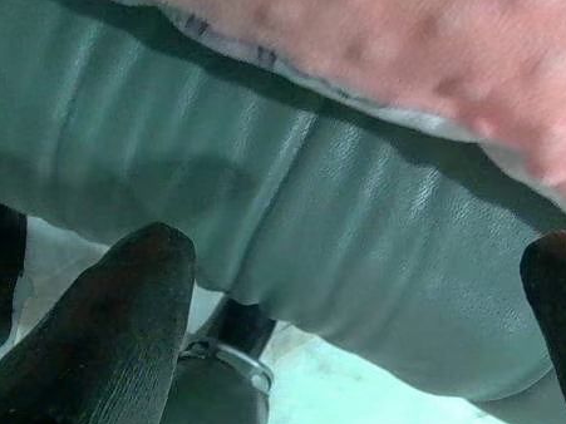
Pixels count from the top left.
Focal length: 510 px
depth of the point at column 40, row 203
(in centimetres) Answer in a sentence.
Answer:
The point at column 40, row 203 has a depth from the camera of 23.7 cm.
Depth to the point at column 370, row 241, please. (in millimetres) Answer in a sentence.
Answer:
The estimated depth of the point at column 370, row 241 from the camera is 216 mm.
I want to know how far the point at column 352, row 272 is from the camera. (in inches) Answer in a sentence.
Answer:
The range from the camera to the point at column 352, row 272 is 8.8 in.
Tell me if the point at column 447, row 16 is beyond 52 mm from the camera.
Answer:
yes
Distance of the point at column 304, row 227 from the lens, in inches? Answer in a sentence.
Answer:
In camera coordinates, the point at column 304, row 227 has a depth of 8.5 in.
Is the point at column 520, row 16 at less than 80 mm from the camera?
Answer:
no
